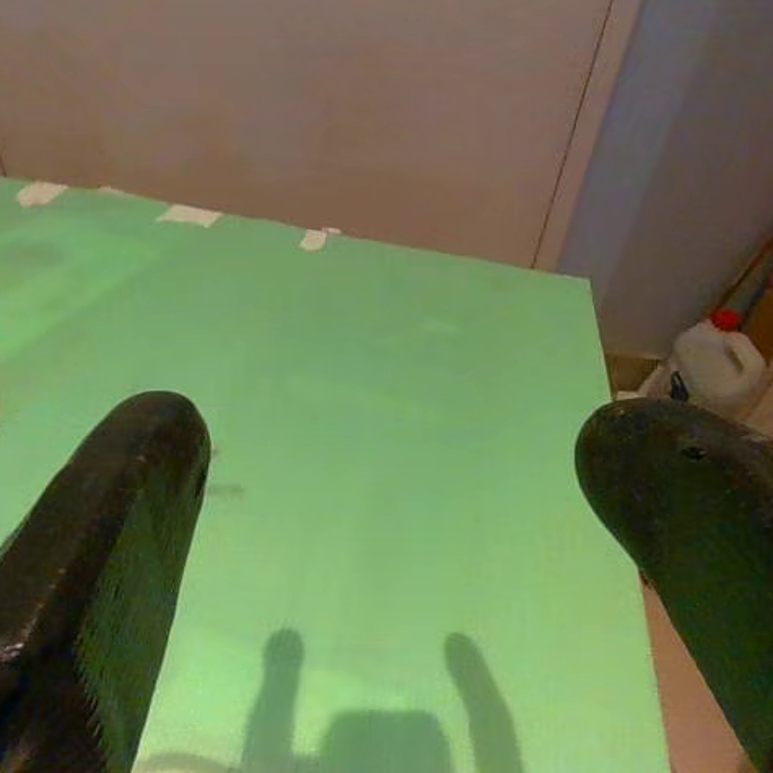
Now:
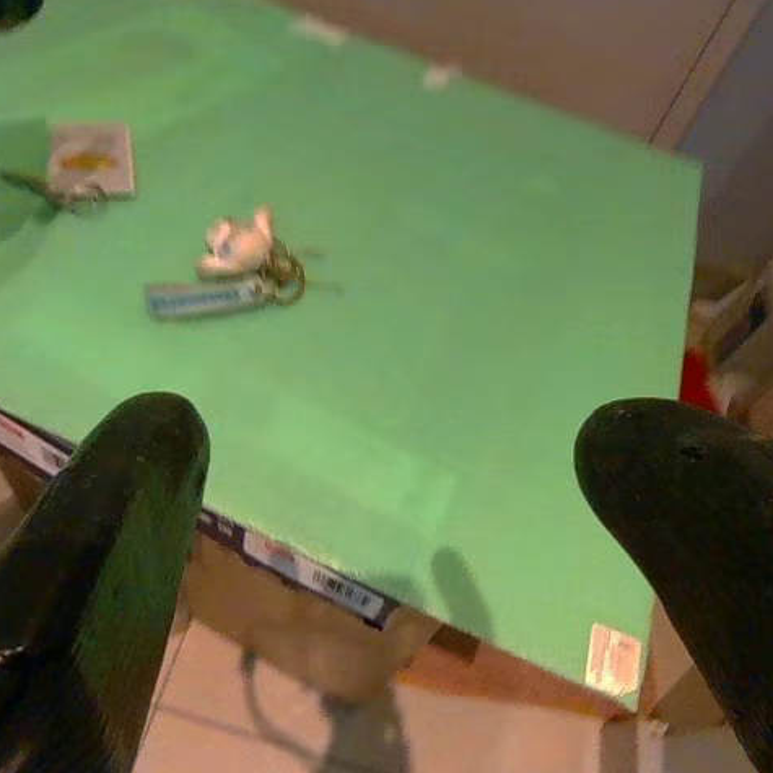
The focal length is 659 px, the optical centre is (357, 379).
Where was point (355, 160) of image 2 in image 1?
[241, 337]
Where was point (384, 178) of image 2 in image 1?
[275, 350]
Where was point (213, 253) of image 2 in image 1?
hidden
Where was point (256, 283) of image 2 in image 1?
hidden
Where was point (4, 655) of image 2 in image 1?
on the gripper
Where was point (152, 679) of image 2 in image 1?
on the gripper
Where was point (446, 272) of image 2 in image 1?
[357, 440]
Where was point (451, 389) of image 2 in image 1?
[387, 579]
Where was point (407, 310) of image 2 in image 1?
[321, 493]
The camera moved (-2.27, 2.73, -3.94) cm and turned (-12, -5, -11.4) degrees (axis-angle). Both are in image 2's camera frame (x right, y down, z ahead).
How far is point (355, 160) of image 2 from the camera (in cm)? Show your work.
Same point in image 1: (241, 337)
Lens distortion: small
Corrected for the turn = (241, 337) rotated by (12, 5, 11.4) degrees = (321, 179)
Parallax in x = 321 - 355 = -34 px
Pixels from centre = 321 - 357 = -36 px
Depth = (focal length * move right - pixels from centre * move ahead) / parallax = (659 * (-2.27) - (-36) * (-3.94)) / (-34) = (-1495.93 - 141.84) / (-34) = -1637.77 / (-34) = 48.2 cm
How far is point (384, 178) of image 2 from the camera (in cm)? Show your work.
Same point in image 1: (275, 350)
Lens distortion: small
Corrected for the turn = (275, 350) rotated by (12, 5, 11.4) degrees = (352, 199)
Parallax in x = 352 - 384 = -32 px
Pixels from centre = 352 - 357 = -5 px
Depth = (focal length * move right - pixels from centre * move ahead) / parallax = (659 * (-2.27) - (-5) * (-3.94)) / (-32) = (-1495.93 - 19.7) / (-32) = -1515.63 / (-32) = 47.4 cm
